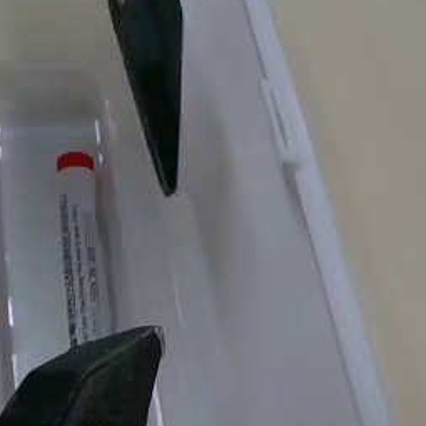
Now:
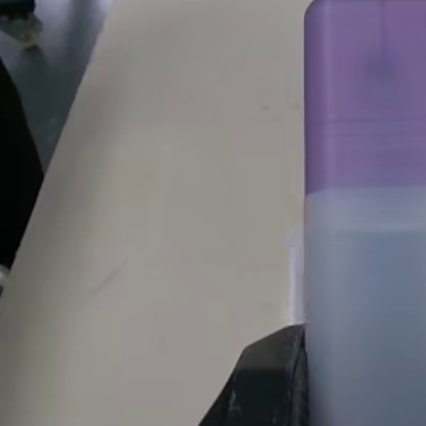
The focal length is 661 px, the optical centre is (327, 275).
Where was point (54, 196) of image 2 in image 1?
out of view
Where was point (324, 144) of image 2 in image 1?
moved
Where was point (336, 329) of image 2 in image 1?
moved
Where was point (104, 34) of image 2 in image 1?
out of view
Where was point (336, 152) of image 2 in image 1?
moved
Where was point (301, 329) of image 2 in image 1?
on the gripper
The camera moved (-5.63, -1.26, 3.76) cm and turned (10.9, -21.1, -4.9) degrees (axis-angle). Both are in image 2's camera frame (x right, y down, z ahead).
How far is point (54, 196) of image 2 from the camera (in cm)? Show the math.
In image 1: out of view, so can't triangulate
Depth ≈ 32.8 cm
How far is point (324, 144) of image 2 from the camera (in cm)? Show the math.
In image 1: it moved, so can't triangulate
Depth ≈ 9.2 cm
